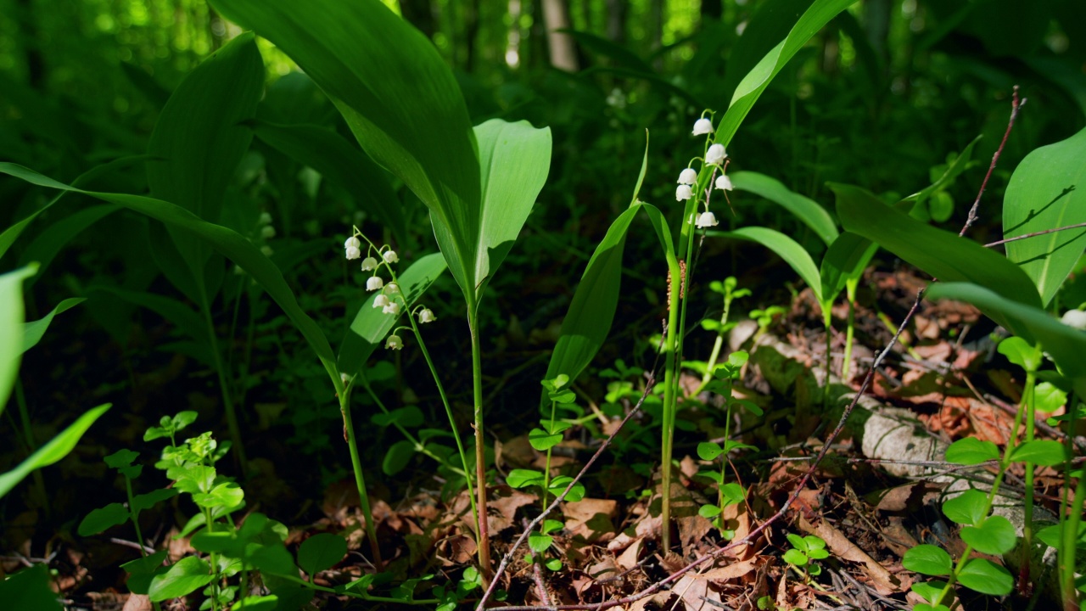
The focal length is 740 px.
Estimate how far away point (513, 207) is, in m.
0.36
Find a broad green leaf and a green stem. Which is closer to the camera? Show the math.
Broad green leaf: at (205, 138), depth: about 46.6 cm
Green stem: at (480, 443), depth: about 37.3 cm
Comparison: 37.3 < 46.6
Closer to the camera: green stem
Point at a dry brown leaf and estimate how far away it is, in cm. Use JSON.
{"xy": [856, 556], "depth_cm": 38.4}
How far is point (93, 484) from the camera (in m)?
0.56
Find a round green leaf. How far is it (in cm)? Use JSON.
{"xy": [181, 580], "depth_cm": 32.7}
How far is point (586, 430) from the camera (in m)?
0.54
